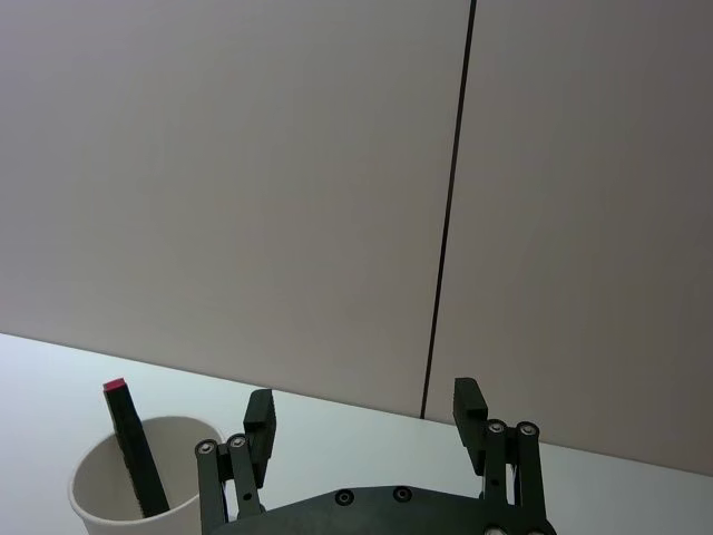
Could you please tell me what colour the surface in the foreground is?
White
Please report the distance between the lens and the pen holder near x=109, y=490. Use a full sentence.
The pen holder near x=109, y=490 sits 31.4 cm from the camera.
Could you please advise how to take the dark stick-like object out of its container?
Grip its upper end and lift gently
What's the 3D distance point x=611, y=344 to the pen holder near x=109, y=490? Use a full sentence.
The 3D distance between point x=611, y=344 and the pen holder near x=109, y=490 comes to 49.4 cm.
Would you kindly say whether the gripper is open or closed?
Open
Estimate the distance from the camera to point x=212, y=368. Use a full sentence.
The estimated depth of point x=212, y=368 from the camera is 60.1 cm.
Which is further into the scene, the red-capped black marker near x=135, y=449 or point x=36, y=478? Use a full sentence.
Ranking the red-capped black marker near x=135, y=449 and point x=36, y=478 by depth, the farther comes out as point x=36, y=478.
